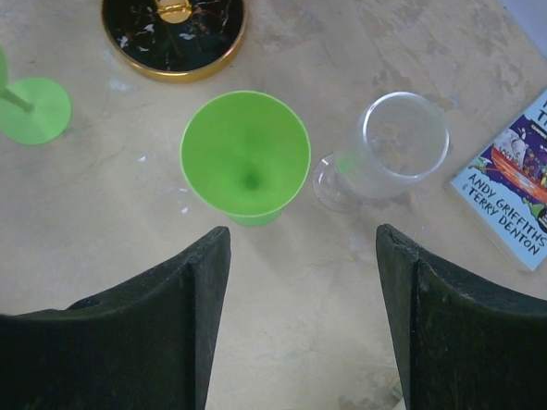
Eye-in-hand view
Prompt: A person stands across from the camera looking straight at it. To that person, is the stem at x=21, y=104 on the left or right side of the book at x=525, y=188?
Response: right

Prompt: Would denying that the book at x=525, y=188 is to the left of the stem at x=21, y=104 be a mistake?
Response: no

